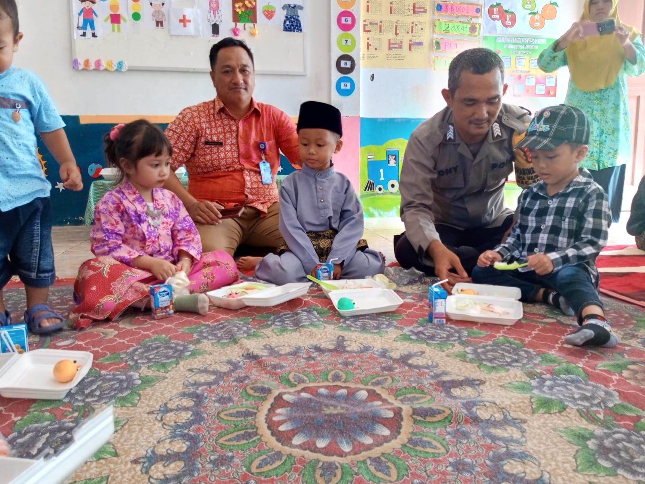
- the gray sock at (x=593, y=335) distance from lens: 1.90 m
- the gray sock at (x=593, y=335) aperture needed: 0.07 m
- the plaid baseball cap at (x=556, y=128) max extent: 0.24 m
